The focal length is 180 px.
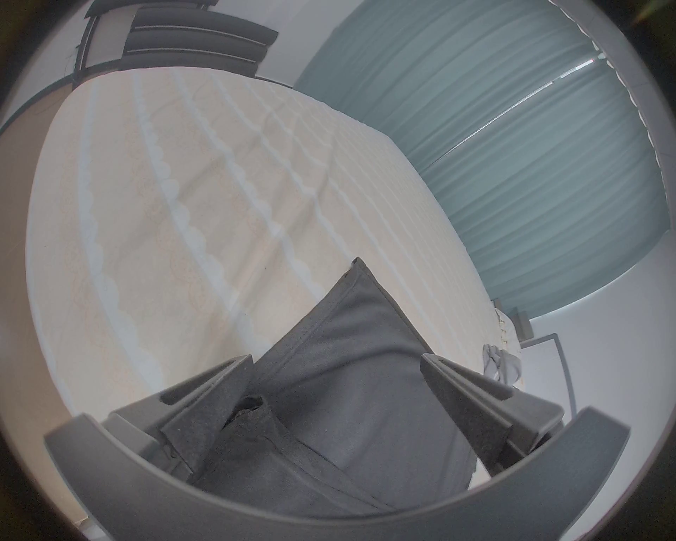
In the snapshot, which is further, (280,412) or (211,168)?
(211,168)

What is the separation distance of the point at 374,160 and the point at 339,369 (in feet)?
1.85

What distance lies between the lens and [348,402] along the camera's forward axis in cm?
14.6

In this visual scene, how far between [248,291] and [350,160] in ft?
1.22

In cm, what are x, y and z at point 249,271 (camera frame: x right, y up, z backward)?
(-7.4, 0.0, -14.6)

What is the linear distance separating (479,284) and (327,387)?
3.898ft

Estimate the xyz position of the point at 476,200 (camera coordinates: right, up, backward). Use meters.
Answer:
(1.076, 0.539, -1.146)

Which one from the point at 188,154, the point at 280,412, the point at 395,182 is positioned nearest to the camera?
the point at 280,412

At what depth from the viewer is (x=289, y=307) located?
15.9 cm

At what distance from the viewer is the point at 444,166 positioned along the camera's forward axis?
115.7cm

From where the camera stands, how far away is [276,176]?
208 millimetres

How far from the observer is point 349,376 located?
15.9cm

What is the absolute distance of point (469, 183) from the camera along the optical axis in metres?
1.12

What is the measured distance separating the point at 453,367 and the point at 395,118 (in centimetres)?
172.2

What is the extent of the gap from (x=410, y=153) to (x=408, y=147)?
0.05m

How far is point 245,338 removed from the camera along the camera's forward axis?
0.407ft

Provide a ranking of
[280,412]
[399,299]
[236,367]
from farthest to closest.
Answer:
[399,299] → [280,412] → [236,367]

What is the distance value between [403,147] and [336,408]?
5.430ft

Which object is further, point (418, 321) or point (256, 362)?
point (418, 321)

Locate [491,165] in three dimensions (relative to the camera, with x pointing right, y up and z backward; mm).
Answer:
(1131, 769, -966)

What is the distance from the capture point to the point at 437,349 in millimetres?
289

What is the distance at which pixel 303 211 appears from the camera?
0.21 m

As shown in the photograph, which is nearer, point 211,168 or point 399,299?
point 211,168
